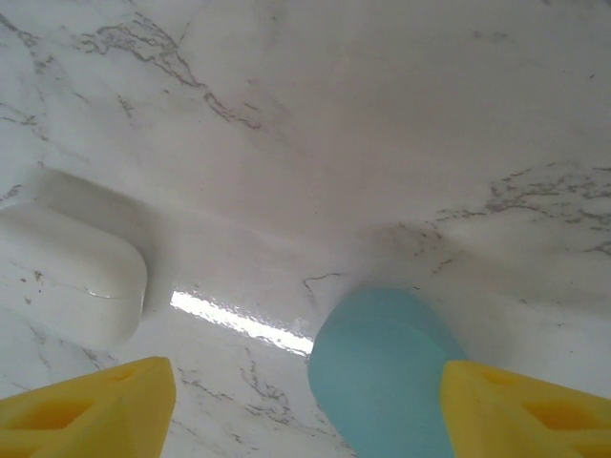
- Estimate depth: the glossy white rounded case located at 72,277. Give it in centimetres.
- Maybe 12.1 centimetres.
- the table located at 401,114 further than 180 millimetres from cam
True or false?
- False
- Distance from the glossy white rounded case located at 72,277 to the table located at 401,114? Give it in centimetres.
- Best guess: 11.3 centimetres.
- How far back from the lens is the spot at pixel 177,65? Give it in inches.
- 4.5 inches from the camera.
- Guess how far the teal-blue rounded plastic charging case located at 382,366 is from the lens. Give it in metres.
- I'd say 0.096 metres.
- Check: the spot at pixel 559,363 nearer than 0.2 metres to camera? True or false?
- True
